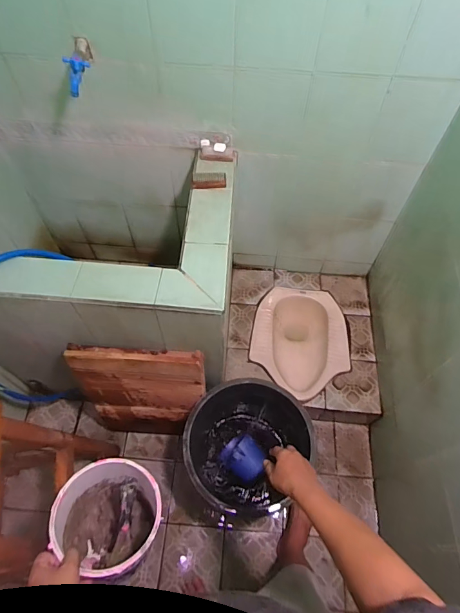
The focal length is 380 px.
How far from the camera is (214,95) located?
107.6 centimetres

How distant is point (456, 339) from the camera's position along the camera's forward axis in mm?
973

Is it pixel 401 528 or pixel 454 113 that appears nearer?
pixel 454 113

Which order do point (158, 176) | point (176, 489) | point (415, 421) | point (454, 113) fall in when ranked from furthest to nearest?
point (176, 489) > point (158, 176) > point (415, 421) > point (454, 113)

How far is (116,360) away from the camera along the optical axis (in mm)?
1087

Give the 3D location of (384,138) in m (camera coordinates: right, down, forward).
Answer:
(0.459, -0.499, 1.140)

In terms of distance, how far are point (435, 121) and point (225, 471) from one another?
1.315 metres

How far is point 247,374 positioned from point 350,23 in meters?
1.114

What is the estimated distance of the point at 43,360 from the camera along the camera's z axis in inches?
59.59

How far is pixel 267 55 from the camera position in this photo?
983 mm

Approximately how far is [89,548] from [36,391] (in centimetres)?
94.0

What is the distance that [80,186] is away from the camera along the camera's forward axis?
1.416 metres

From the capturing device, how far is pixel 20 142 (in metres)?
1.234

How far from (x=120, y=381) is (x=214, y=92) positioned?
2.928ft

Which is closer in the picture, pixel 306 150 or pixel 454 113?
pixel 454 113

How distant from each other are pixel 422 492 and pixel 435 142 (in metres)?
1.029

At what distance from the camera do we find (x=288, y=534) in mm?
1379

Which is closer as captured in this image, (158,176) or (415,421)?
(415,421)

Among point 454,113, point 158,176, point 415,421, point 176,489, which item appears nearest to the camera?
point 454,113

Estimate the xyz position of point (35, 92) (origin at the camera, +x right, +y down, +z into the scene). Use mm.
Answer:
(-561, -618, 1107)

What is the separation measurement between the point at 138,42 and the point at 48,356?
112.7cm

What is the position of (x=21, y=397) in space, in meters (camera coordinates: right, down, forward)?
(-0.878, 0.384, 1.615)

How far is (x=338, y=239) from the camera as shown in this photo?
1.516 meters
